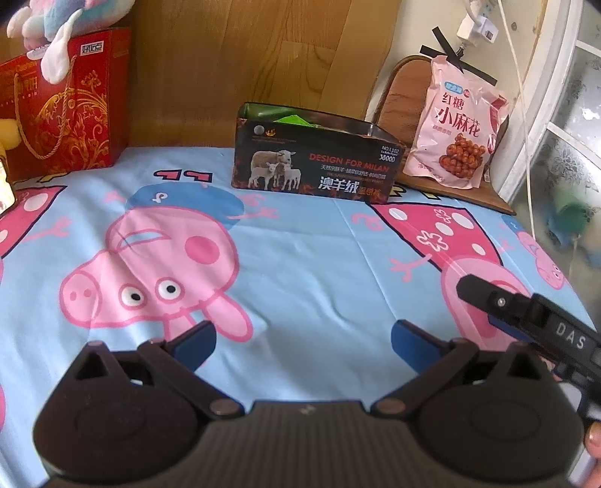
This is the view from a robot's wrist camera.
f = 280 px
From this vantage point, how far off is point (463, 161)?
432 mm
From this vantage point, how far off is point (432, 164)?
446 mm
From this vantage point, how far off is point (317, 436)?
50 mm
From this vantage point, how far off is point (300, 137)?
275 mm
